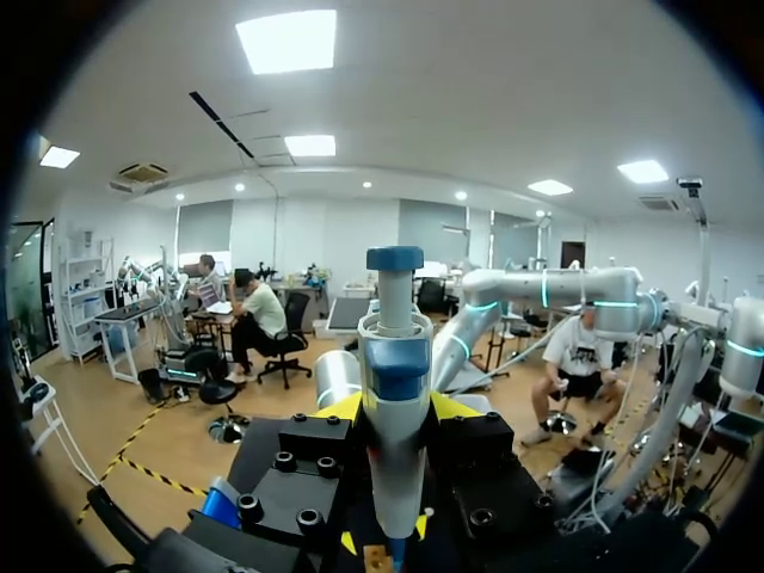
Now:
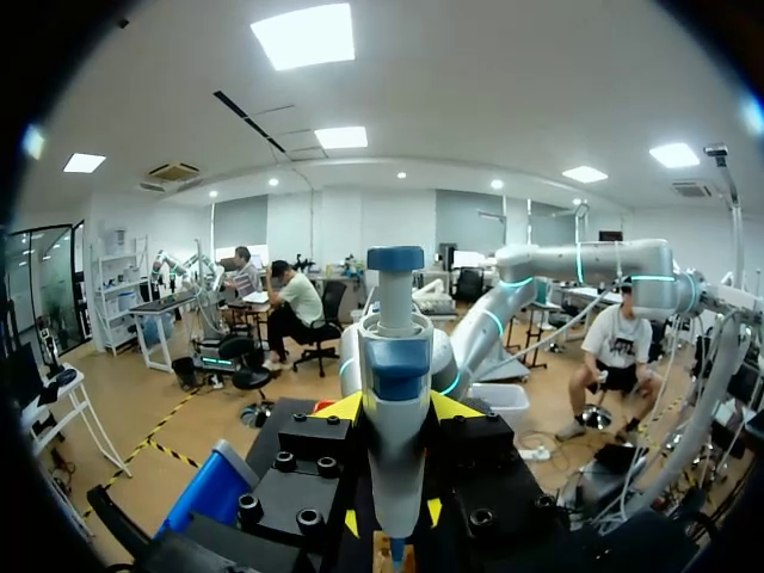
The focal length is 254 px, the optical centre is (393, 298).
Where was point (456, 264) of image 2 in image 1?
[418, 274]
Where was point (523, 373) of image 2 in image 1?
[486, 382]
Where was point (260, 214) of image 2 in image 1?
[225, 219]
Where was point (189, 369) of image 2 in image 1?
[155, 381]
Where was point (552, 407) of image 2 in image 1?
[516, 415]
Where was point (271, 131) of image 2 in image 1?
[242, 136]
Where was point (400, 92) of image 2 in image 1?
[373, 103]
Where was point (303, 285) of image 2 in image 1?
[267, 296]
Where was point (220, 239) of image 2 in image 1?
[183, 244]
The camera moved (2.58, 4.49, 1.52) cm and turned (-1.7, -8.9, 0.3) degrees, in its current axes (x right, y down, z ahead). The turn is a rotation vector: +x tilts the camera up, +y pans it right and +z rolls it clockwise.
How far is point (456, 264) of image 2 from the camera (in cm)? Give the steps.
Match in image 1: (418, 274)
Lens distortion: small
Corrected for the turn = (418, 274) rotated by (1.7, 8.9, -0.3) degrees = (459, 265)
Shift in x = 459 - 456 = 3 px, too small to triangulate
Estimated depth: about 527.2 cm
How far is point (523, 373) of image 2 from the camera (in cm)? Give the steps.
Match in image 1: (486, 382)
Lens distortion: too large to triangulate
Estimated depth: about 216.8 cm
